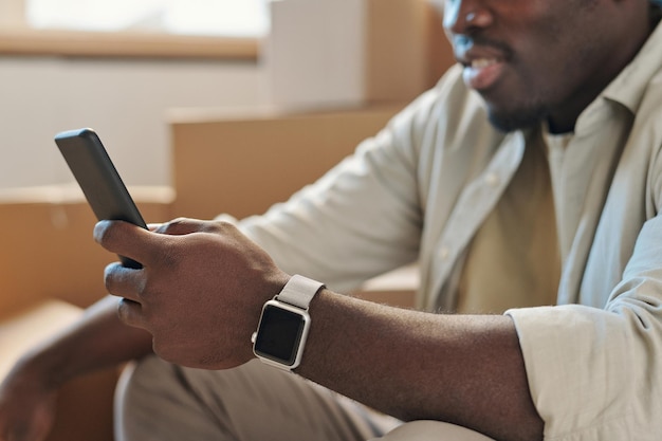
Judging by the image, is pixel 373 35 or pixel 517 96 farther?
pixel 373 35

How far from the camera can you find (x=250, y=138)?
1542 mm

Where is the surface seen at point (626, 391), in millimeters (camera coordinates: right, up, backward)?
(228, -132, -666)

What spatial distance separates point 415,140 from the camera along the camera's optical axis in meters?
1.19

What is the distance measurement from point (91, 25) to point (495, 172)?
160 centimetres

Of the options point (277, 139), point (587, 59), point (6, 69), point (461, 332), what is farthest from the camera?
point (6, 69)

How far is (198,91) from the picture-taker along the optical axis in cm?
232

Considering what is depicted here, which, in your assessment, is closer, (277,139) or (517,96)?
(517,96)

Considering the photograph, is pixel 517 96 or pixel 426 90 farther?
pixel 426 90

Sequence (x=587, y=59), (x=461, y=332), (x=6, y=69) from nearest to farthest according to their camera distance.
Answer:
(x=461, y=332) < (x=587, y=59) < (x=6, y=69)

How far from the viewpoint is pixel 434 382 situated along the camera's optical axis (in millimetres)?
685

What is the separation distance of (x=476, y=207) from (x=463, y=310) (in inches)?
5.0

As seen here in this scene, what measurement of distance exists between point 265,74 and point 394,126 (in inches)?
24.5

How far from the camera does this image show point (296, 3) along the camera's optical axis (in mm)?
1670

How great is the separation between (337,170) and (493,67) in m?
0.31

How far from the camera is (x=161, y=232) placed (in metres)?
0.76

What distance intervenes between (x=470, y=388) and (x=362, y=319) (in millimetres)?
102

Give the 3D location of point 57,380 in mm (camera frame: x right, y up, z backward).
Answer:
(-327, -191, -1035)

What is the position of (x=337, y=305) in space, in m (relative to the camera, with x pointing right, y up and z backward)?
(0.01, -0.07, -0.71)

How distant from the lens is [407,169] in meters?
1.18

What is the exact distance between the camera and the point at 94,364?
3.43 ft

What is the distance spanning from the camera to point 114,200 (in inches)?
29.4

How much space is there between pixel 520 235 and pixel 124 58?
1486 millimetres
